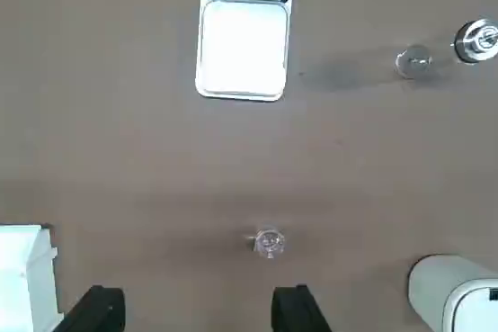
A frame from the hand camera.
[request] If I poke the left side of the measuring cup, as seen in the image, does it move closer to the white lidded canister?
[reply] yes
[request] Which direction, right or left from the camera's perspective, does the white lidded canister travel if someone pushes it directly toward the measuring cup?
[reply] left
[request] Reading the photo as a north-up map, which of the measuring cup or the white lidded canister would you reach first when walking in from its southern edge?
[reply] the white lidded canister
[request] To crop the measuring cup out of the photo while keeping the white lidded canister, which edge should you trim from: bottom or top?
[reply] top
